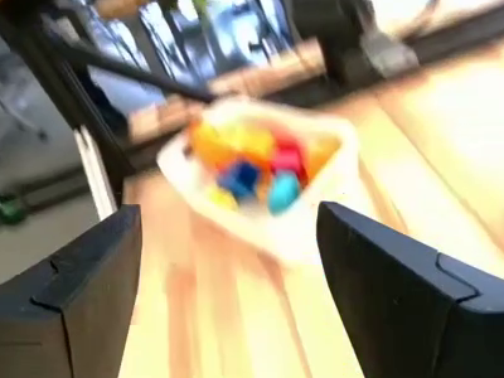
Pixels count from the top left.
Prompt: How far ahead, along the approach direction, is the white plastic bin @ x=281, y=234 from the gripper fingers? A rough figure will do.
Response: 21 cm or so.

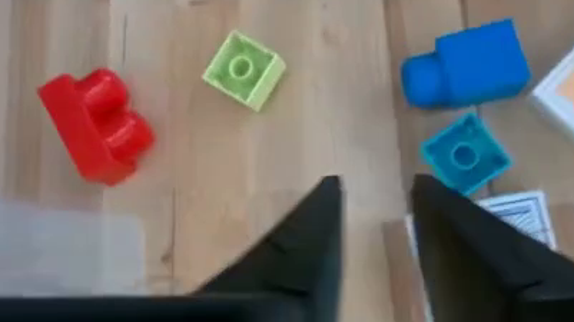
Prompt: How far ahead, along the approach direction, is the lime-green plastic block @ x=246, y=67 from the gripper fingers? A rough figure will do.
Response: 16 cm or so.

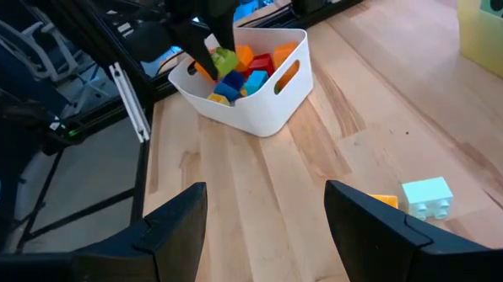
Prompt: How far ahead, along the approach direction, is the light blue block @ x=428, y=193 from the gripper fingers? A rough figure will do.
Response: 10 cm or so.

